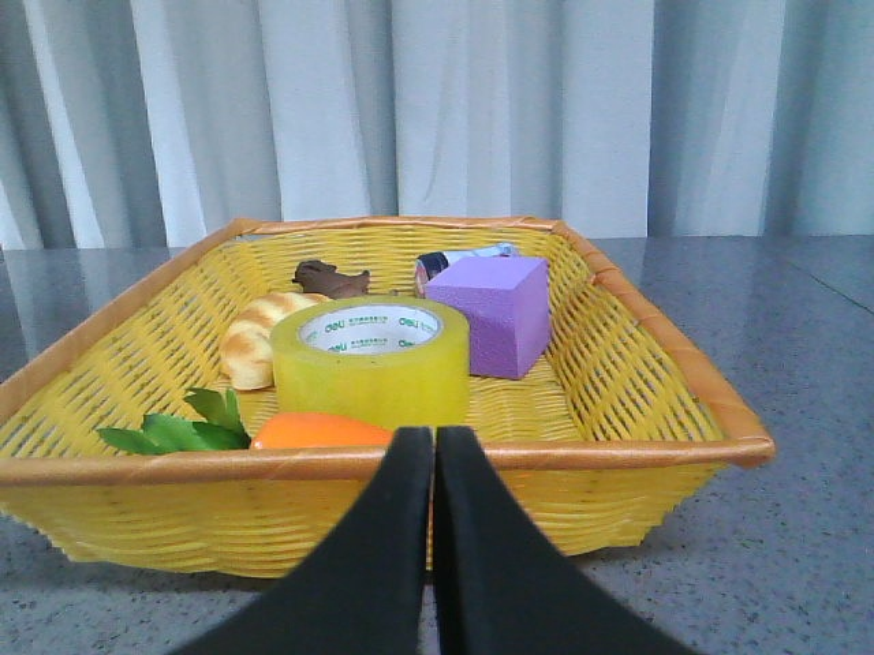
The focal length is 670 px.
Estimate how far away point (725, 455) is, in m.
0.216
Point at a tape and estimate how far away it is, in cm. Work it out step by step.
Location: (380, 360)
Edges: (273, 362), (469, 362)
Apparent span = 469 - 273 = 196 px
Real span ~ 10.2 cm
Distance = focal length * real span / apparent span = 670 * 10.2 / 196 = 34.9 cm
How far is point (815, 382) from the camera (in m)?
0.421
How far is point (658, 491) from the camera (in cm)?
23.3
